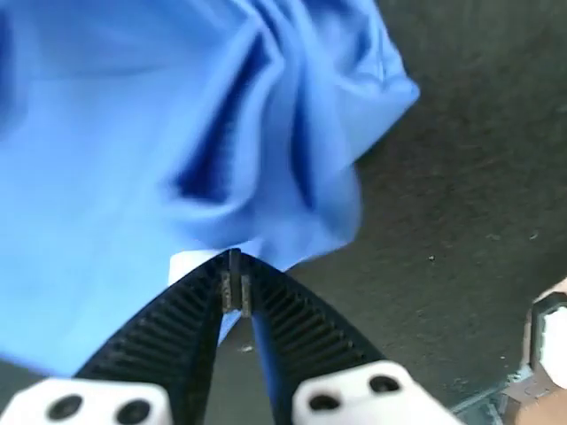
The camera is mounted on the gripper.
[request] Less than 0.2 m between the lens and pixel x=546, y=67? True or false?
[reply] true
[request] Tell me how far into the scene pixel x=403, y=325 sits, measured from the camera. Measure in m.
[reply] roughly 0.181 m
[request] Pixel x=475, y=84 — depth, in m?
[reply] roughly 0.132 m
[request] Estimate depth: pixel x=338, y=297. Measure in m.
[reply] roughly 0.175 m
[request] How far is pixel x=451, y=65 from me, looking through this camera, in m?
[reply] roughly 0.130 m
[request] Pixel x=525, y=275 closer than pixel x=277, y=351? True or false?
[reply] false
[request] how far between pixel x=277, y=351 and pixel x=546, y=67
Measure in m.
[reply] roughly 0.123 m
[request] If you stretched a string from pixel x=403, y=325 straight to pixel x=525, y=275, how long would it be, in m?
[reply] roughly 0.054 m
